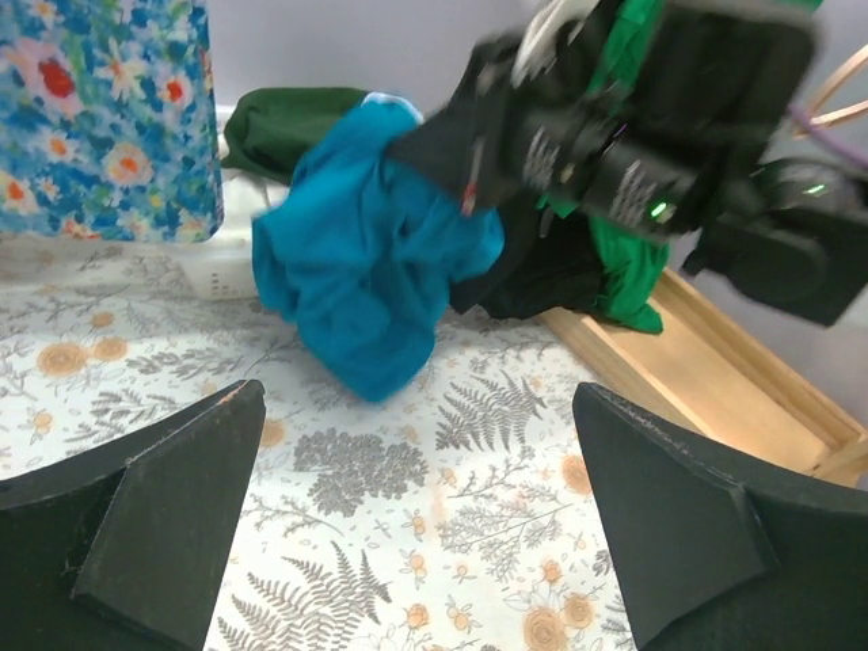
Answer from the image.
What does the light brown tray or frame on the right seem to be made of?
Wood

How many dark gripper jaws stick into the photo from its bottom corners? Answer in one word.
Two

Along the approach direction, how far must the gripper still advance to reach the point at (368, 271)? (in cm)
23.3 cm.

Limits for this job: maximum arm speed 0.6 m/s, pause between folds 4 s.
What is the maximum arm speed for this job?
0.6 m/s

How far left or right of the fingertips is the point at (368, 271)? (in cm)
Left: 4.5 cm.

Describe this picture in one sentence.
A black robot arm holds a bunched-up teal cloth above a white surface printed with flowers and ferns, with more fabric, a floral-patterned panel and a wooden frame or tray behind it.

